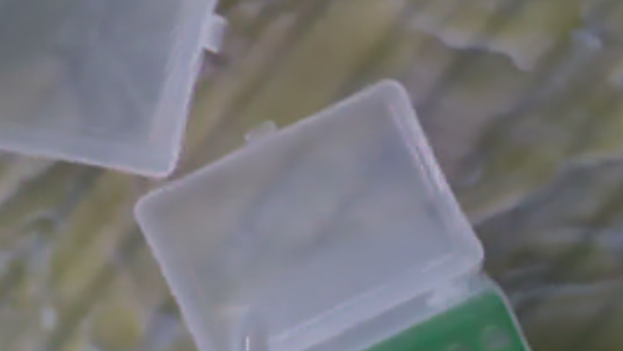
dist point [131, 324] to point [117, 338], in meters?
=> 0.011 m
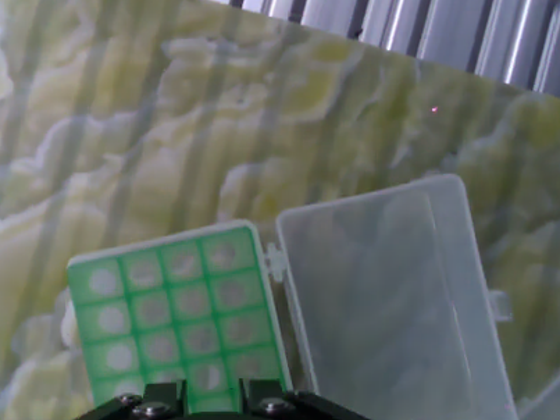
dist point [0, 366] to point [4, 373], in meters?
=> 0.005 m
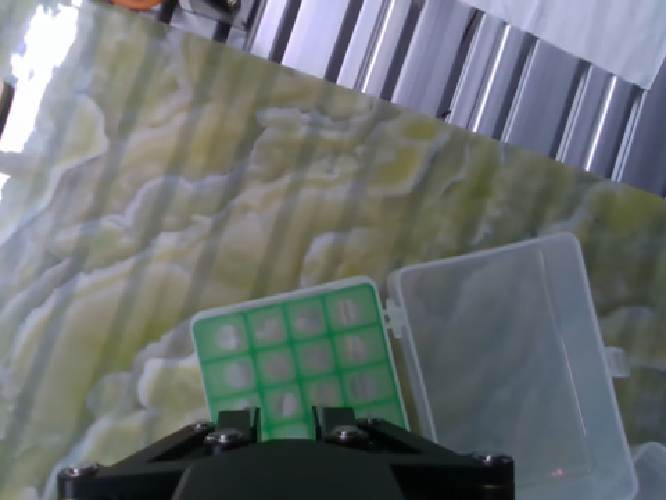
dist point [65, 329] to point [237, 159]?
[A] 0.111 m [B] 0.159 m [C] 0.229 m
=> B
